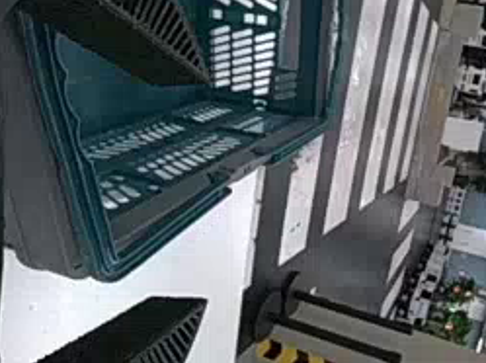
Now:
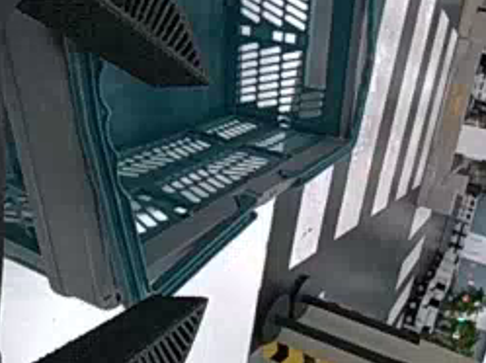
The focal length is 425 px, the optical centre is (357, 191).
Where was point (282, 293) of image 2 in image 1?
[272, 291]
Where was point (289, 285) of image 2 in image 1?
[280, 283]
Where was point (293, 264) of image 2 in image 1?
[283, 260]
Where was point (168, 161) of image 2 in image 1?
[142, 143]
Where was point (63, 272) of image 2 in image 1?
[30, 243]
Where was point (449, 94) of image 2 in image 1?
[433, 85]
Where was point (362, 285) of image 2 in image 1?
[352, 280]
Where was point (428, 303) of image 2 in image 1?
[420, 295]
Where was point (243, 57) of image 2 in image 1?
[215, 41]
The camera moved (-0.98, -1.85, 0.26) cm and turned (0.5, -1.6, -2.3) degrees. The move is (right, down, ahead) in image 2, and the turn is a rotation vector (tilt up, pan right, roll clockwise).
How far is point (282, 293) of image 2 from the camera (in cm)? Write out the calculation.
Match in image 1: (272, 291)
Lens distortion: small
Without the rotation = (272, 291) rotated by (-0.5, 1.6, 2.3) degrees = (280, 291)
Disparity in x = 280 − 282 = -2 px, too small to triangulate
Depth by eye ≈ 271.3 cm
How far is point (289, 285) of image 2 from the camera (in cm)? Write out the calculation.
Match in image 1: (280, 283)
Lens distortion: small
Without the rotation = (280, 283) rotated by (-0.5, 1.6, 2.3) degrees = (288, 284)
Disparity in x = 288 − 289 = -1 px, too small to triangulate
Depth by eye ≈ 279.2 cm
